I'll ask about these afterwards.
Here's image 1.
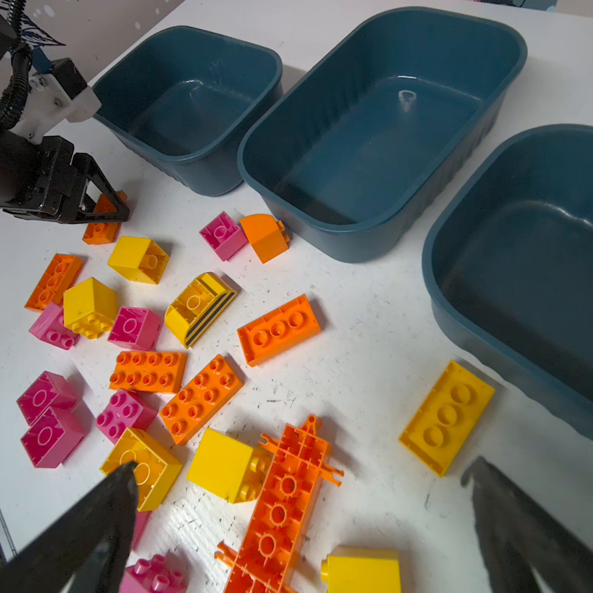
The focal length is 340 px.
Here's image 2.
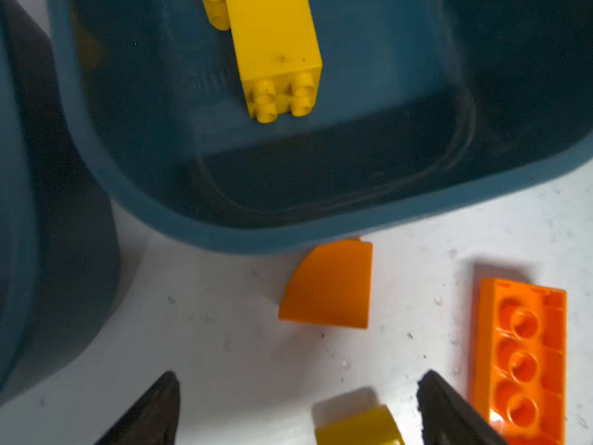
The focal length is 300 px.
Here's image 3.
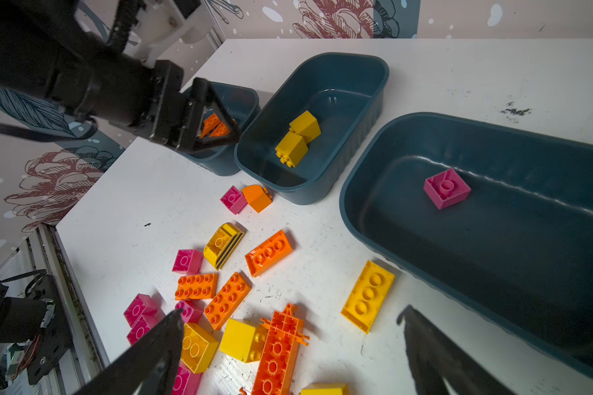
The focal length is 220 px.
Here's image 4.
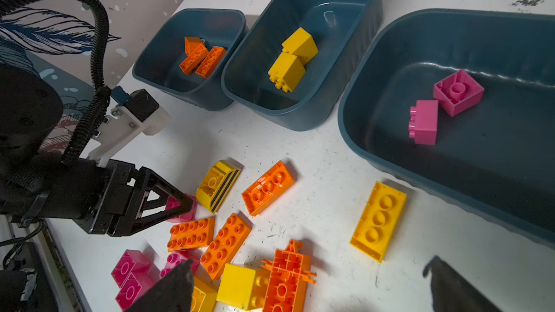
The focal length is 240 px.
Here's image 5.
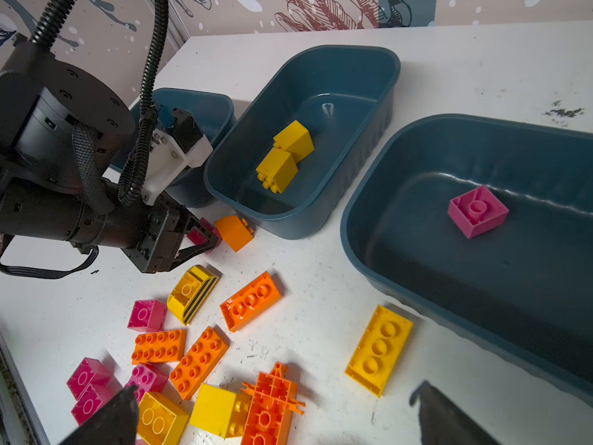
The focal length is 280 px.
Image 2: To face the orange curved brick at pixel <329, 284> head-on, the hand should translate 1.2 cm right and 2.0 cm up.
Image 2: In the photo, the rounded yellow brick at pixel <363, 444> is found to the right of the gripper.
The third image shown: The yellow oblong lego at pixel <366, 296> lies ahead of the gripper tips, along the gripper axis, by 10.5 cm.
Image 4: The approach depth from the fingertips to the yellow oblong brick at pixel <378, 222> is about 10.7 cm.
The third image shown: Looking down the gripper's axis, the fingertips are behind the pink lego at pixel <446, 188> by 16.9 cm.
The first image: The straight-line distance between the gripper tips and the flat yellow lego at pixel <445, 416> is 15.9 cm.
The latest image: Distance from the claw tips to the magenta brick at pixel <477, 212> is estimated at 25.4 cm.
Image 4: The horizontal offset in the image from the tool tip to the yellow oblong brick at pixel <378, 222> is 6.5 cm right.
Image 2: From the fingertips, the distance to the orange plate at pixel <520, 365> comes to 10.2 cm.
